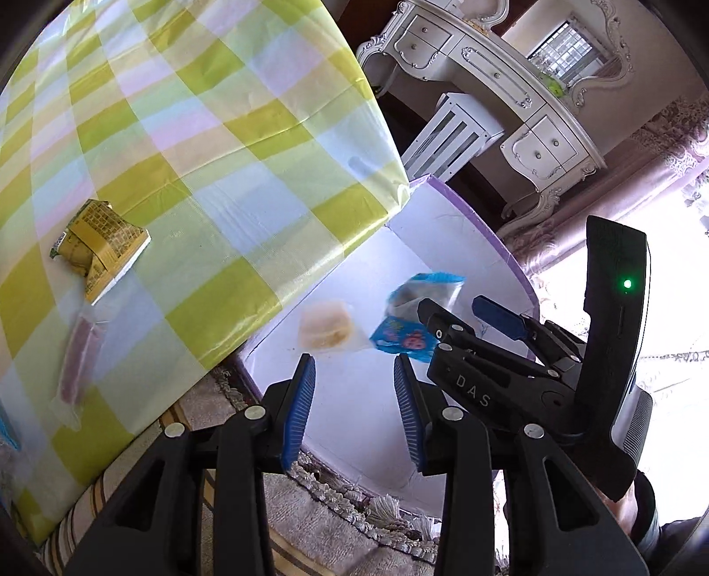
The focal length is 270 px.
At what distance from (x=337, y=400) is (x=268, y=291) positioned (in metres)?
0.172

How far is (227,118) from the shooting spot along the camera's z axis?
0.565 feet

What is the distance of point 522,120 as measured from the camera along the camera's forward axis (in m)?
0.810

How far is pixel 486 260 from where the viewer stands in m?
0.347

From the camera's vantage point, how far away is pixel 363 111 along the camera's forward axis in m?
0.193

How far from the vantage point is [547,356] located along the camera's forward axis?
0.149 metres

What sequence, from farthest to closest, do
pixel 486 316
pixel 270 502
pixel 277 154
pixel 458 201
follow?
pixel 458 201 > pixel 486 316 > pixel 277 154 > pixel 270 502

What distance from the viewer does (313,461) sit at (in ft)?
0.447

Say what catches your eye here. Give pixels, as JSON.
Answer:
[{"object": "yellow packet", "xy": [100, 246]}]

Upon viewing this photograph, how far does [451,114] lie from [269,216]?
1029 millimetres

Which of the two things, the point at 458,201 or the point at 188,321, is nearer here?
the point at 188,321

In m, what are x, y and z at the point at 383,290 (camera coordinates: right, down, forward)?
(0.037, -0.006, 0.351)

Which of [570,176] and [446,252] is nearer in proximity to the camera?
[446,252]

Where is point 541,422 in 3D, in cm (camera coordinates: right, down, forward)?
(6.9, 4.7, 7.6)

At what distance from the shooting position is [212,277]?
13.4 centimetres

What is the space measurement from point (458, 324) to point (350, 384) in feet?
0.538

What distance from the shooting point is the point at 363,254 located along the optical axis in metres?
0.357

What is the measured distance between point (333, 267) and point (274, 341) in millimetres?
130
